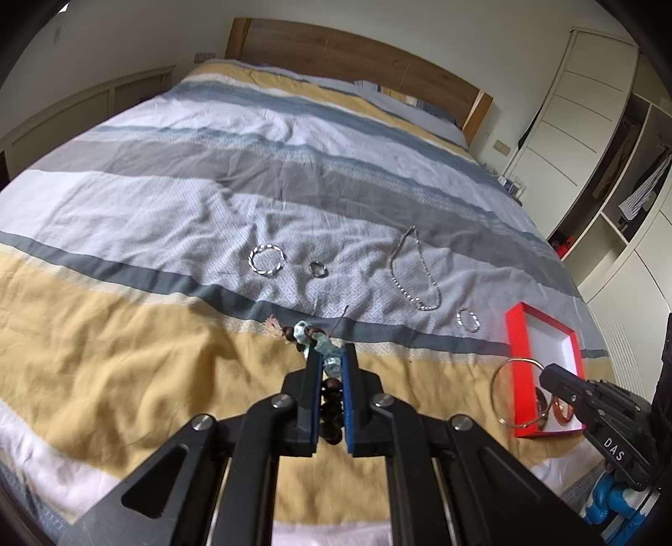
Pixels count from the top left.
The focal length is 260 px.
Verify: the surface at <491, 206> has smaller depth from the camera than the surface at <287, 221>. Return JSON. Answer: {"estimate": false}
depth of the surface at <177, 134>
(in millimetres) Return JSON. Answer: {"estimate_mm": 434}
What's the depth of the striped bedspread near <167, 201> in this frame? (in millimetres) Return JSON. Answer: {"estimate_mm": 285}
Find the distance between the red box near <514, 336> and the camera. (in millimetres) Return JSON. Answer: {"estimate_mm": 311}
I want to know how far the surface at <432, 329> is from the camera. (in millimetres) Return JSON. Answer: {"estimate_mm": 289}
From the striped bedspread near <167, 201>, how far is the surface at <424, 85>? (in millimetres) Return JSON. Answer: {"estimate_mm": 1779}
